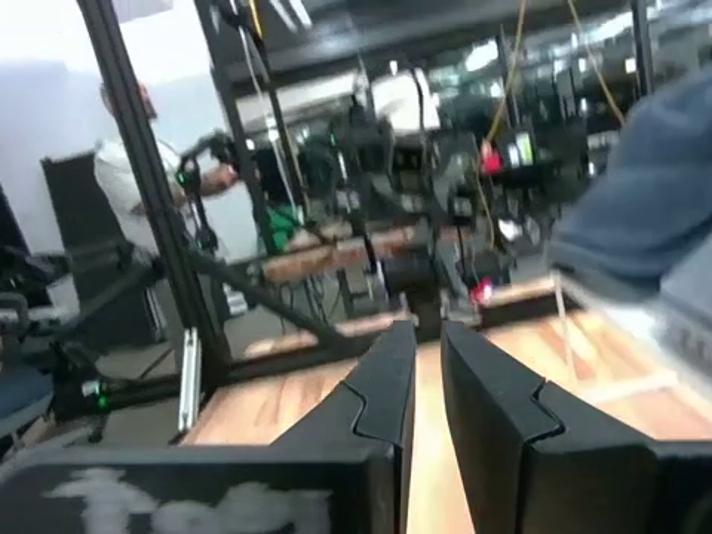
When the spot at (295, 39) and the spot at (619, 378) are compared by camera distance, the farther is the spot at (295, 39).
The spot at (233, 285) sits 80.0 centimetres from the camera.
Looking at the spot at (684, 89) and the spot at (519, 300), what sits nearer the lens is the spot at (684, 89).
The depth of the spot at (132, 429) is 78.2 centimetres.
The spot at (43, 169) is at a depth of 353.2 centimetres.
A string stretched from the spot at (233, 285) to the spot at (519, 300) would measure 47.5 centimetres.
